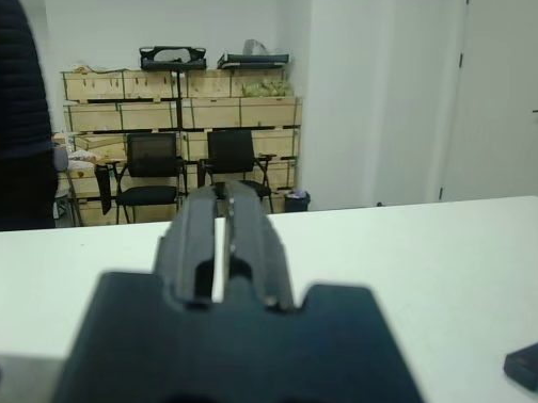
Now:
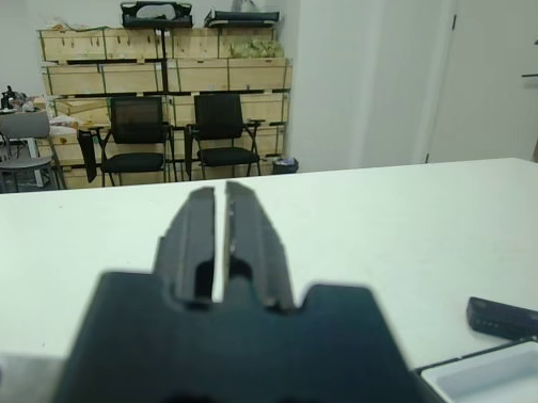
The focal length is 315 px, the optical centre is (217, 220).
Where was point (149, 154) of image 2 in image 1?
[163, 187]
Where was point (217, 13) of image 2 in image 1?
[229, 56]
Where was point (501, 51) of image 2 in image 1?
[509, 88]
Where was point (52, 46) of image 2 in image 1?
[74, 87]
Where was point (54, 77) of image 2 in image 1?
[75, 115]
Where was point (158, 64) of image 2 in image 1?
[173, 103]
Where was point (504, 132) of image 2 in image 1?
[518, 167]
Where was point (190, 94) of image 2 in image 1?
[203, 130]
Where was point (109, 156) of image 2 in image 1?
[124, 189]
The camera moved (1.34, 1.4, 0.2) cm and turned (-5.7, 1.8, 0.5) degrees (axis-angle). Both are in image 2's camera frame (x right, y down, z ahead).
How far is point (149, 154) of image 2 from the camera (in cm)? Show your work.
In image 1: (163, 187)
Lens distortion: small
With the camera's turn undone = (163, 187) rotated by (5.7, -1.8, -0.5) degrees = (151, 155)
Disparity in x = 151 - 149 = 2 px, too small to triangulate
Estimated depth ~ 278.9 cm
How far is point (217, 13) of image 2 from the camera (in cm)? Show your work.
In image 1: (229, 56)
Lens distortion: small
With the camera's turn undone = (229, 56) rotated by (5.7, -1.8, -0.5) degrees = (218, 14)
Disparity in x = 218 - 217 = 1 px, too small to triangulate
Estimated depth ~ 300.1 cm
